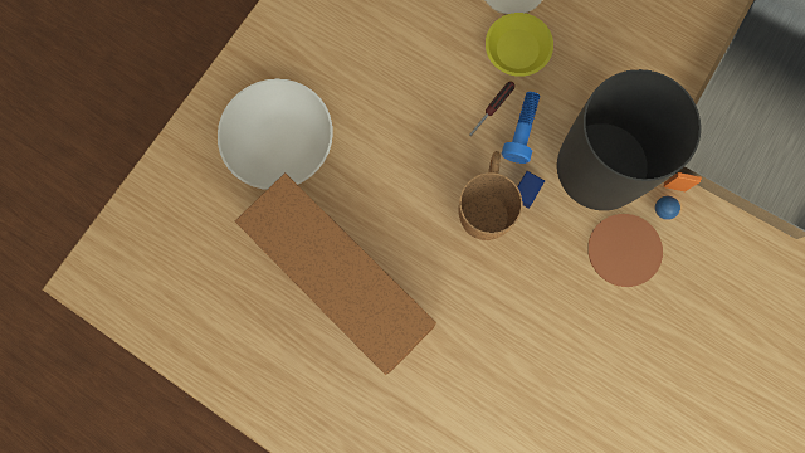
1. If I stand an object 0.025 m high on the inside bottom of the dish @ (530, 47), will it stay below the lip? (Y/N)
N
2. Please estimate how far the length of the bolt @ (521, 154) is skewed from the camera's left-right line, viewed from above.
73°
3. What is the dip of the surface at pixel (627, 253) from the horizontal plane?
0°
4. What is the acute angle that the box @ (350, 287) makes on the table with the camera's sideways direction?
45°
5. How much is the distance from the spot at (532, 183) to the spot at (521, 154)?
0.041 m
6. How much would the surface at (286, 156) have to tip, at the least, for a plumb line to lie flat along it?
90°
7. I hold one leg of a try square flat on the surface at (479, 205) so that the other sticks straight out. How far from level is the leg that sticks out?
90°
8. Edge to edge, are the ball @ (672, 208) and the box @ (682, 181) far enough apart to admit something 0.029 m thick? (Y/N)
N
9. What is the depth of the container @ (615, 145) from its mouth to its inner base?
0.164 m
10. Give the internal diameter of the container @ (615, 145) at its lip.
0.121 m
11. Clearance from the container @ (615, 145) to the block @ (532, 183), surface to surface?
0.021 m
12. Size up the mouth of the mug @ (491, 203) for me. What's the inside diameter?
0.071 m
